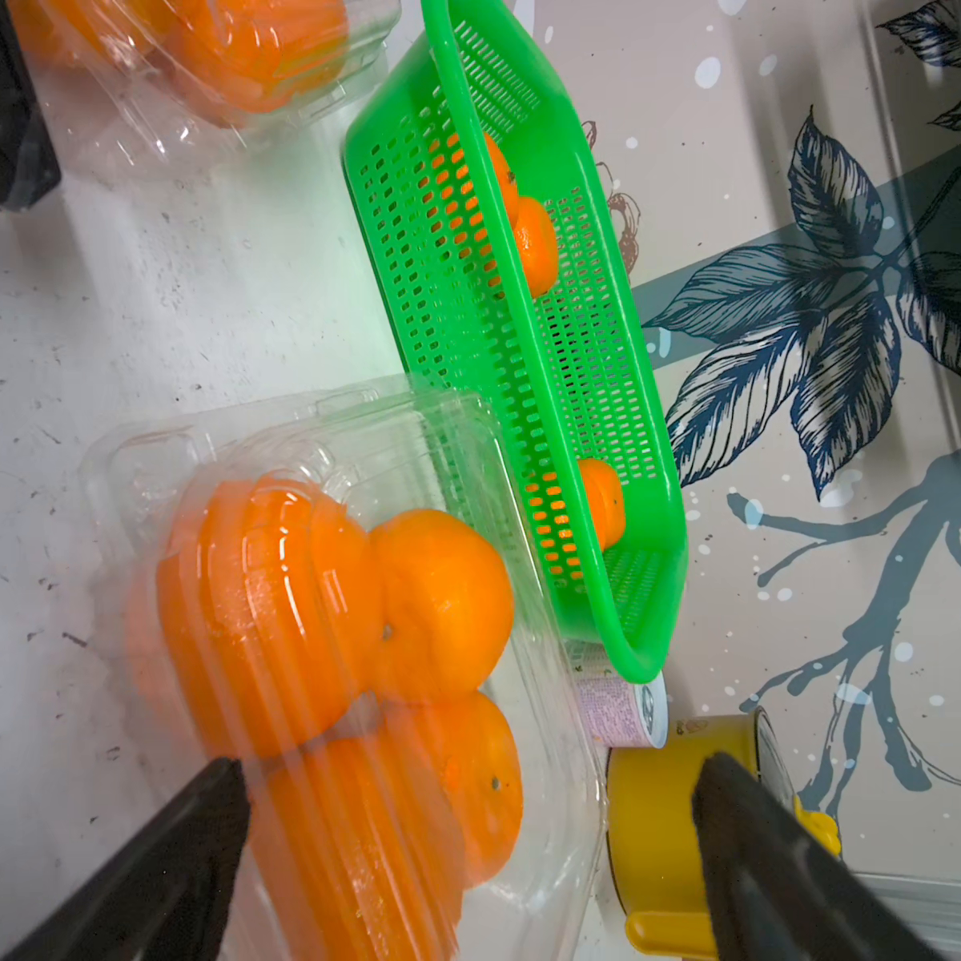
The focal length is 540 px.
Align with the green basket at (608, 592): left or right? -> right
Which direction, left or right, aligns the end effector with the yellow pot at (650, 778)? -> right
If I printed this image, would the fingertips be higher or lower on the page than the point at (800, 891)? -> higher
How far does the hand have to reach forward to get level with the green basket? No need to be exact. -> about 0.15 meters
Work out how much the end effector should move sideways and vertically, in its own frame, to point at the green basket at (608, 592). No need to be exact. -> 0.06 meters to the right, then 0.08 meters down
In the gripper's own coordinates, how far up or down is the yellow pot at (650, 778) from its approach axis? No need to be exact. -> 0.31 meters down
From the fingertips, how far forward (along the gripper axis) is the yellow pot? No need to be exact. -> about 0.22 meters
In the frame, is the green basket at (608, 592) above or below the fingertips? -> above
